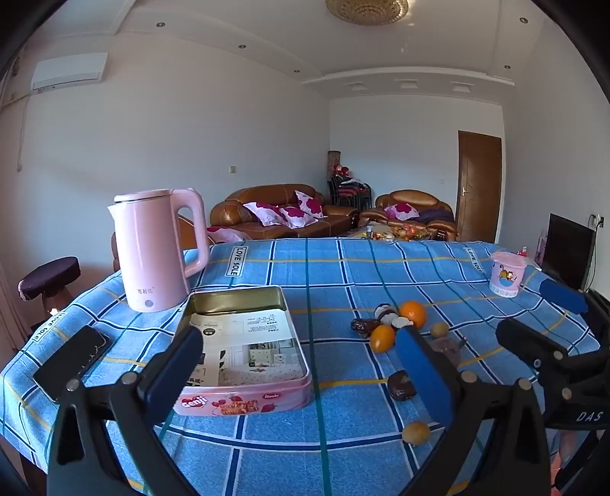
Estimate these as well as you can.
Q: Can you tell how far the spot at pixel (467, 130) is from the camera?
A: 2845 millimetres
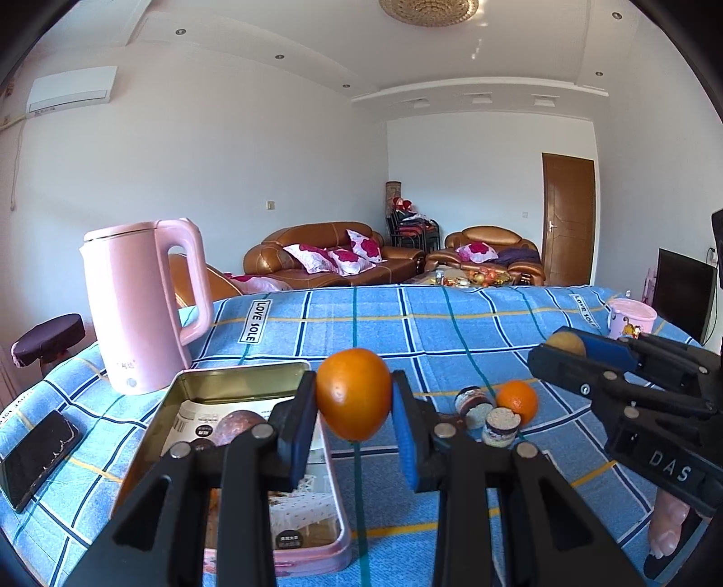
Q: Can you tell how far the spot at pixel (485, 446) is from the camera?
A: 72 millimetres
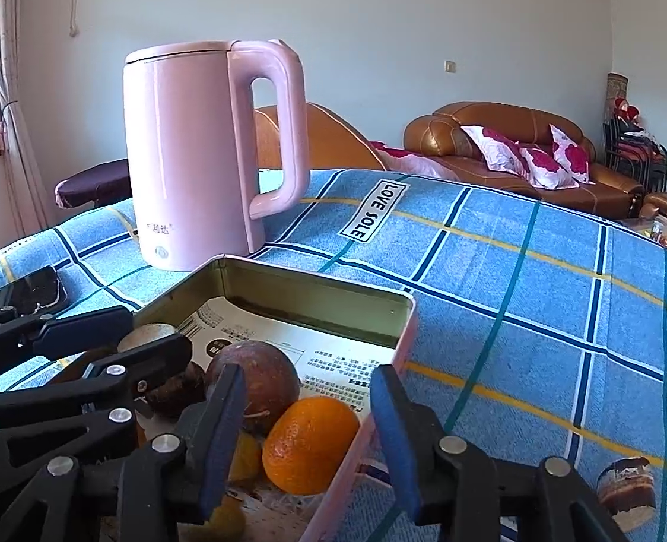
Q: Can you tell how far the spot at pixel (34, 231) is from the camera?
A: 1473 millimetres
